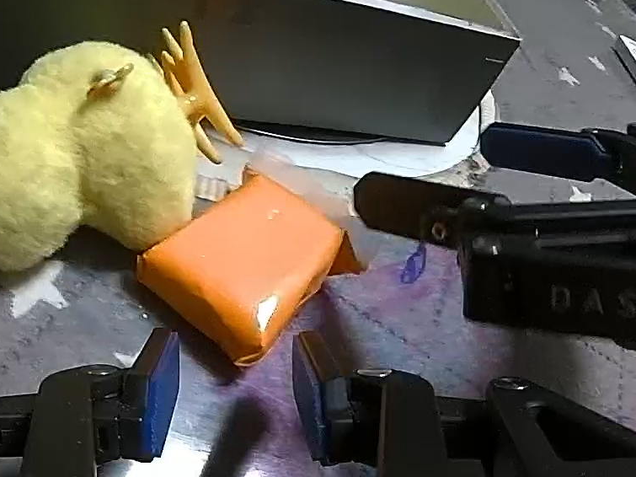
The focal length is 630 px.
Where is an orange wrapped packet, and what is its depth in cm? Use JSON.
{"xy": [241, 267], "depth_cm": 18.3}
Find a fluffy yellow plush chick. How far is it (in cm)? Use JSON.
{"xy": [62, 164], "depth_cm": 16.1}
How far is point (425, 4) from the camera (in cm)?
32.8
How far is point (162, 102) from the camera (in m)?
0.17
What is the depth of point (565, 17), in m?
0.53
